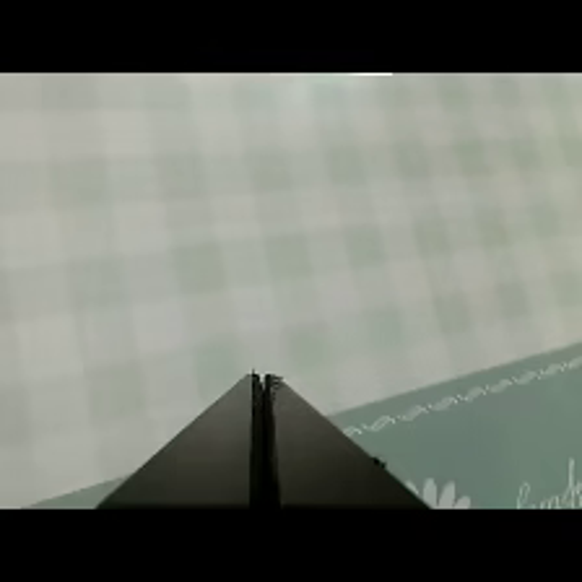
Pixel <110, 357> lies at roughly 17 inches from the camera.
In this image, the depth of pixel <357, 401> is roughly 20 inches.
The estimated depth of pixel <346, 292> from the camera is 21 inches.
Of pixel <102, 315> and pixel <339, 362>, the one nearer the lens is pixel <102, 315>.
